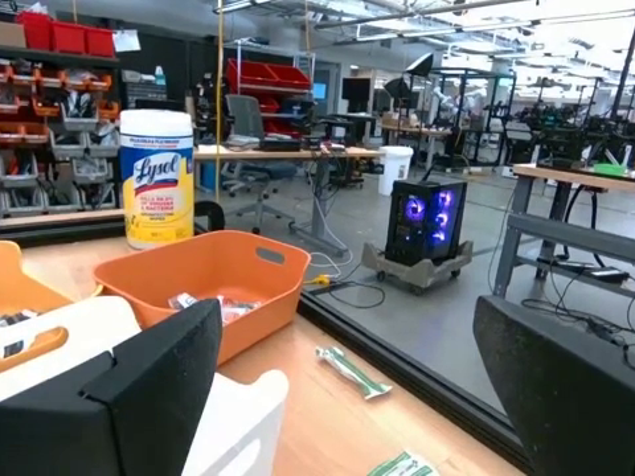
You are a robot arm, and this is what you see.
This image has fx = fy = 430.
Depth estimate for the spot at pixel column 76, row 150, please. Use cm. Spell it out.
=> one hundred ninety-two centimetres
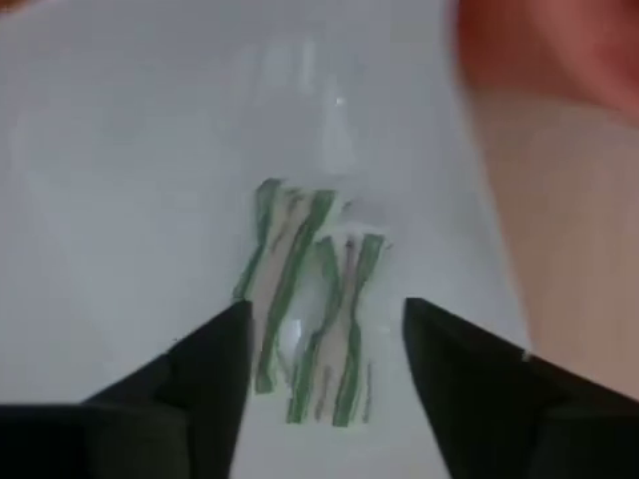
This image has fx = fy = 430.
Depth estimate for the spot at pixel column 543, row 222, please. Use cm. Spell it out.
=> eighteen centimetres
